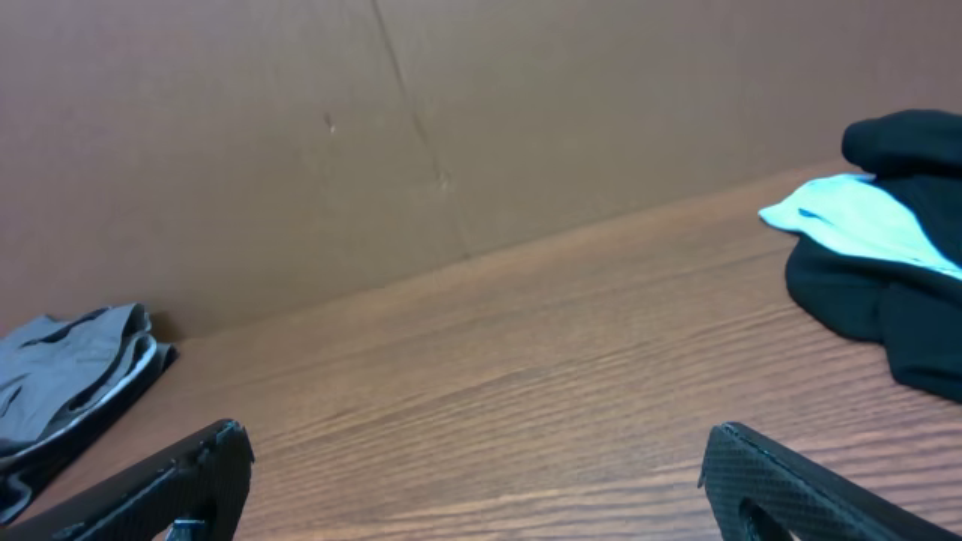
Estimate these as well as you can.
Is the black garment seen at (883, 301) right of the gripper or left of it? right
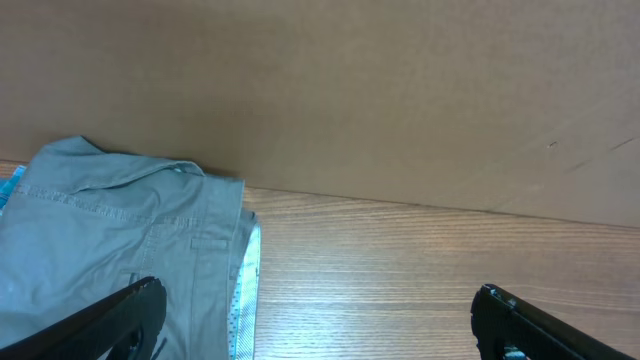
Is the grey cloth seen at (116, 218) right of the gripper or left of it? left
